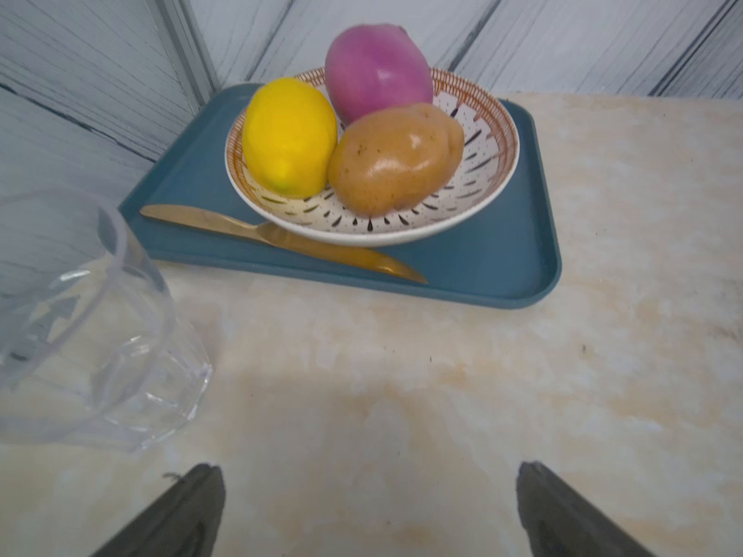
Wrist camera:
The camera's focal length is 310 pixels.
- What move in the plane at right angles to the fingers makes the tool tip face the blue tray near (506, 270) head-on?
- 9.2cm to the right and 1.3cm up, roughly.
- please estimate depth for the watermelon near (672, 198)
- I don't see a watermelon.
